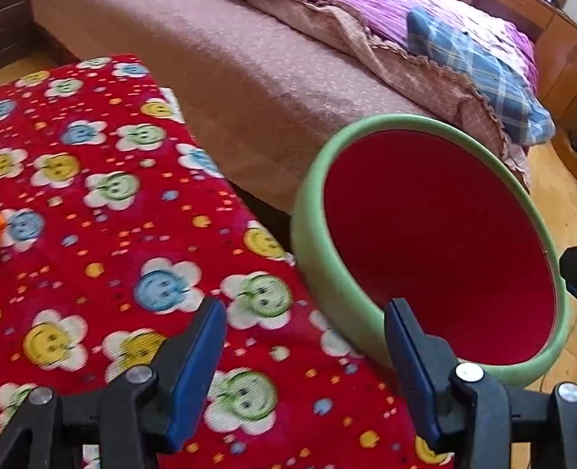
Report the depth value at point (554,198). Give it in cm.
144 cm
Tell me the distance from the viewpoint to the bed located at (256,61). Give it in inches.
24 in
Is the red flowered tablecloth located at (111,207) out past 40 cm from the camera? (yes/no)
no
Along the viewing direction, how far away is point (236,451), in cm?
15 cm
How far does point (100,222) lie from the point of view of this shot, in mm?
206 mm
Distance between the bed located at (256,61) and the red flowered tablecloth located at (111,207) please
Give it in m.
0.50 m
